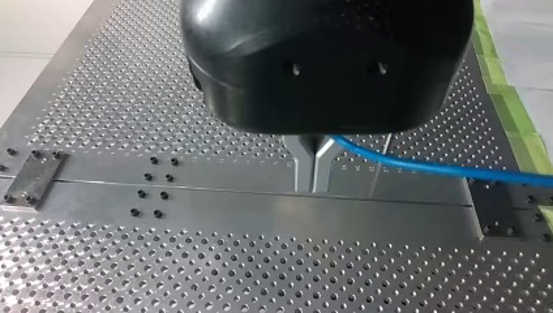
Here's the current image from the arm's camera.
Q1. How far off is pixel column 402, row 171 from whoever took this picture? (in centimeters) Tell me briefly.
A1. I'd estimate 57 cm.

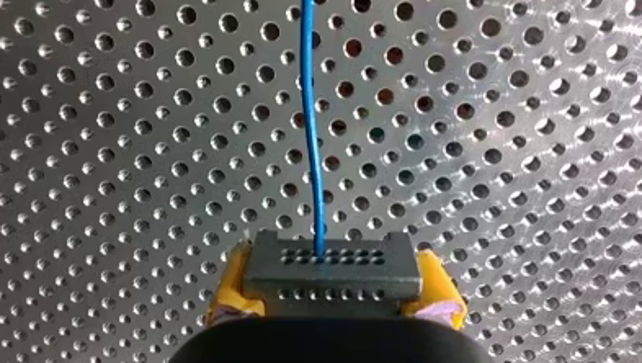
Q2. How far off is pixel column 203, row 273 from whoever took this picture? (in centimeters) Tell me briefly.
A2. I'd estimate 30 cm.

